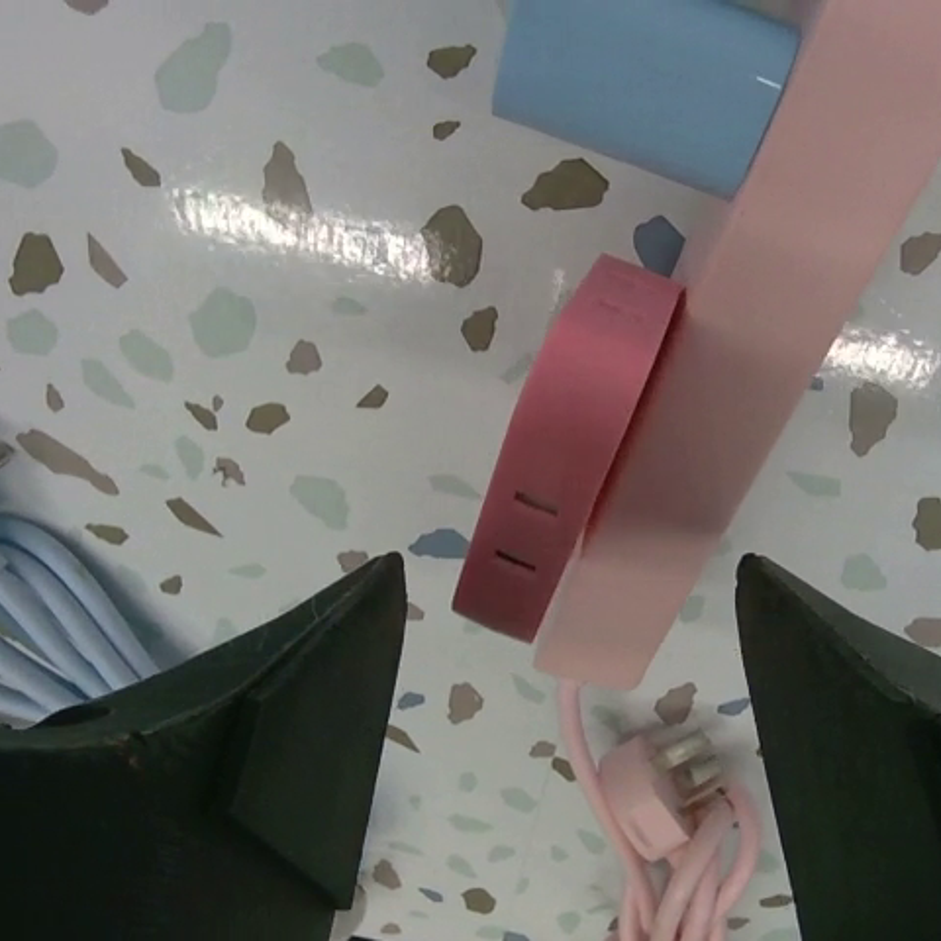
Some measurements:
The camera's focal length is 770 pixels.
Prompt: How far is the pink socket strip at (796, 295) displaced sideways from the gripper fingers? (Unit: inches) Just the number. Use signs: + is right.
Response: 1.6

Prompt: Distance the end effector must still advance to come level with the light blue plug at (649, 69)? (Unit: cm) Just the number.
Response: 4.2

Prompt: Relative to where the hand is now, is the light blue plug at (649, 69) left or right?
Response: right

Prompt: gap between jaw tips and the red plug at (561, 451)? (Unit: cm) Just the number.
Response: 3.5

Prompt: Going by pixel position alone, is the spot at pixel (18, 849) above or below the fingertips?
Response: below

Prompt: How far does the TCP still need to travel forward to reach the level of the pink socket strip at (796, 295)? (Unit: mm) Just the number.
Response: 29

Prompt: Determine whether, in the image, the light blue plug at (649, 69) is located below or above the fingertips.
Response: above

